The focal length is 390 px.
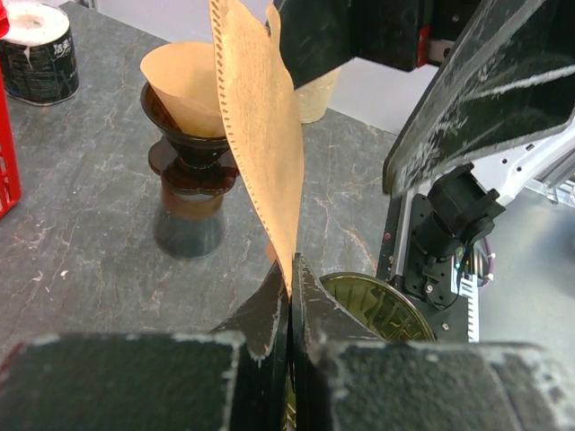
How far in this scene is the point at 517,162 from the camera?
17.46 inches

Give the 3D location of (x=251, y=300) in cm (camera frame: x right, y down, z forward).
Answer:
(-0.9, 2.2, 9.9)

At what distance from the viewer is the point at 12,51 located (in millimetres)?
508

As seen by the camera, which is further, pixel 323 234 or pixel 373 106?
pixel 373 106

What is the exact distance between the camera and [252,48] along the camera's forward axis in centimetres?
10.9

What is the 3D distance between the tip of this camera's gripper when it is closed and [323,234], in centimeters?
41.5

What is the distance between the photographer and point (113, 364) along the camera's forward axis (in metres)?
0.032

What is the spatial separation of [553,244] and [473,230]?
0.306m

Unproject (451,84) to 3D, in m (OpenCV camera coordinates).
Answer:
(0.049, -0.039, 0.115)

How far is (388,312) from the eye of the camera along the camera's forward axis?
28.0 centimetres

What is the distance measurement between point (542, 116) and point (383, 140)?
24.12 inches

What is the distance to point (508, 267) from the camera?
0.610 m

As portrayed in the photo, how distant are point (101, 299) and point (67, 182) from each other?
0.582 feet

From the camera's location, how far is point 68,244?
45.8cm

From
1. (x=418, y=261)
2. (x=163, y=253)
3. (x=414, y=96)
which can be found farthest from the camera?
(x=414, y=96)

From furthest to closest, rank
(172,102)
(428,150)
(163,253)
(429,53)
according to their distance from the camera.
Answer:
(163,253), (172,102), (429,53), (428,150)

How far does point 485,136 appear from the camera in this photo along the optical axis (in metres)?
0.138

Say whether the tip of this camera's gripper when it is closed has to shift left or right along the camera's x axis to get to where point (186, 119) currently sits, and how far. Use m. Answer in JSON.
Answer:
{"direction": "left", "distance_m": 0.083}

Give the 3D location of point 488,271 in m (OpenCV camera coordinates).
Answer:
(0.309, 0.086, 0.586)

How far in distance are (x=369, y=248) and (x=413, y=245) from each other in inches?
2.67

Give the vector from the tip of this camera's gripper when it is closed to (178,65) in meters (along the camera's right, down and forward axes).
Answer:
(-0.103, -0.158, 0.212)

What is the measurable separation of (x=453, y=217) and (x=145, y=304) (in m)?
0.387

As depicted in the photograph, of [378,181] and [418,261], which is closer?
[418,261]

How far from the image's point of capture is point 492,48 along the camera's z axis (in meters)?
0.112

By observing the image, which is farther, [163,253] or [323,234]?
[323,234]

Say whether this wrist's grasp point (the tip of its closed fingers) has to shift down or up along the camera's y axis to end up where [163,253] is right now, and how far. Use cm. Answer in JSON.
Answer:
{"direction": "down", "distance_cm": 2.8}

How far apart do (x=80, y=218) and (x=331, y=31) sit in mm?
412
